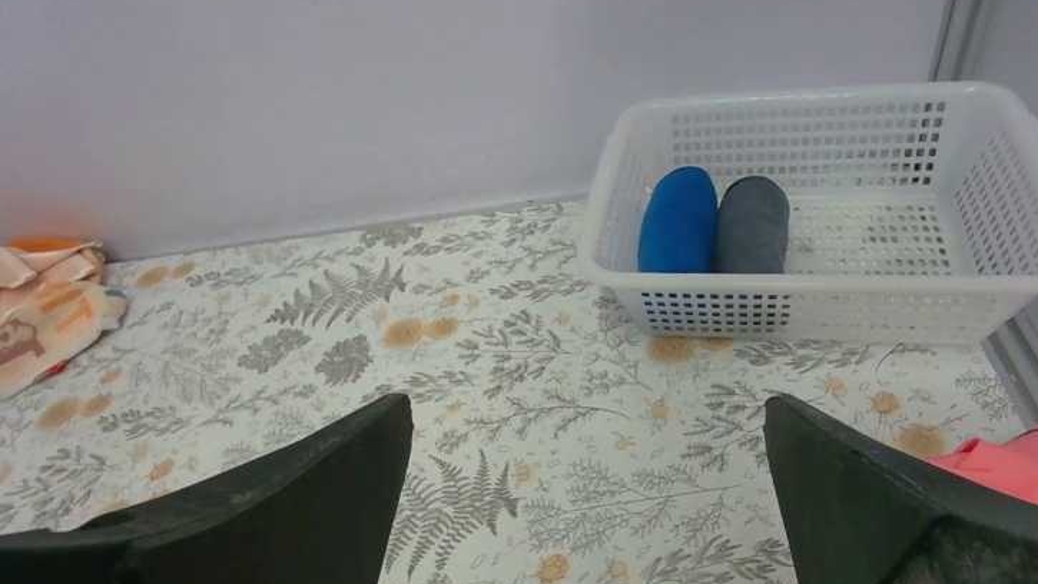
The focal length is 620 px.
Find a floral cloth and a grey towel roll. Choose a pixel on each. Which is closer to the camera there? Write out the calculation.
Floral cloth: at (590, 554), depth: about 42.8 cm
Grey towel roll: at (755, 208), depth: about 53.7 cm
Comparison: 42.8 < 53.7
Answer: floral cloth
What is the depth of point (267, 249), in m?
0.75
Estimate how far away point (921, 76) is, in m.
0.63
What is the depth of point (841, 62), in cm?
61.4
